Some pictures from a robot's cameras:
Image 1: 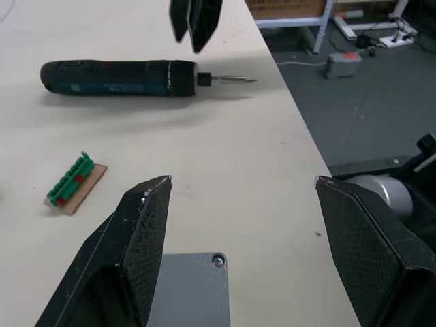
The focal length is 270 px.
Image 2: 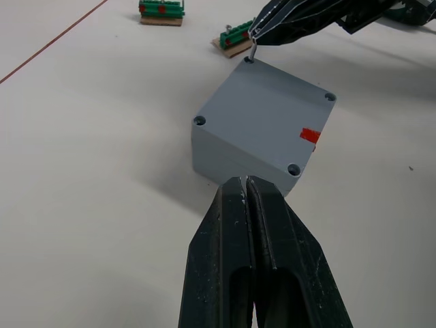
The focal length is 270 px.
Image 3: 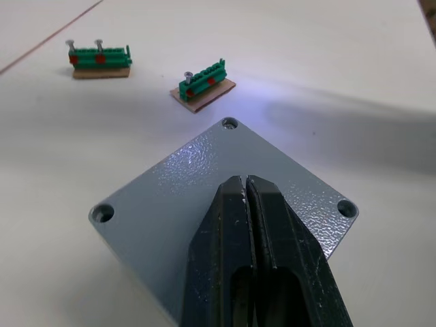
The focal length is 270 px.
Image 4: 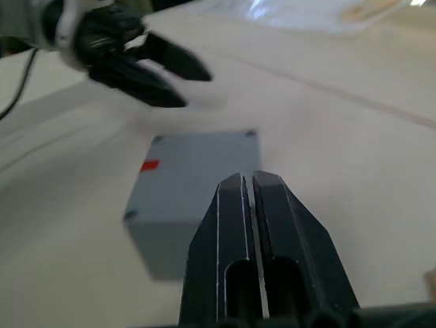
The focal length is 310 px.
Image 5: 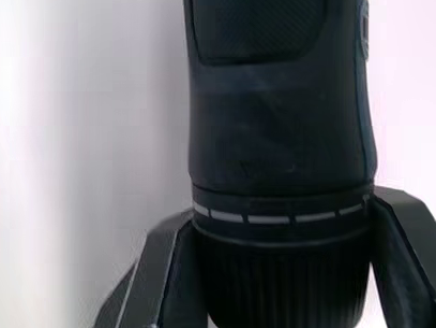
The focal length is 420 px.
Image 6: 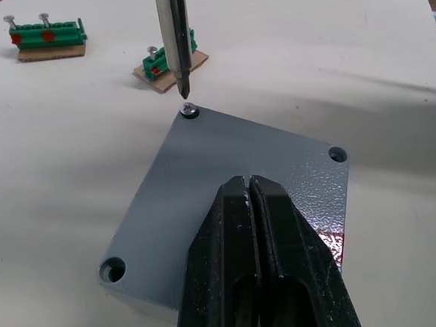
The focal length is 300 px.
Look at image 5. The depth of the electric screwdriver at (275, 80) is 7 centimetres.
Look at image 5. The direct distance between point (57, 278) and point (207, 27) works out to 13 centimetres.
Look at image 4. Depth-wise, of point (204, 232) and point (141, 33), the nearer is point (204, 232).
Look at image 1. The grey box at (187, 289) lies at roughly 13 centimetres from the camera.
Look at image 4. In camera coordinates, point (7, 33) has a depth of 25 centimetres.
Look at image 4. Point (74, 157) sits 28 centimetres from the camera.
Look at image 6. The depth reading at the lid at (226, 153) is 11 centimetres.
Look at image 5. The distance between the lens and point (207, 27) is 8 centimetres.
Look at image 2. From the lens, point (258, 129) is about 16 centimetres away.
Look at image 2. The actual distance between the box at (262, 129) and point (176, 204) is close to 8 centimetres.
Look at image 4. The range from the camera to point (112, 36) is 25 centimetres.
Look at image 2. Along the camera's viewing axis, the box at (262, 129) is 16 centimetres out.
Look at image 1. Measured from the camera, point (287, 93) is 32 centimetres away.
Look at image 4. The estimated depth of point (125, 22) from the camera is 26 centimetres.
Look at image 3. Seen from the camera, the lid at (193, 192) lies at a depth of 11 centimetres.
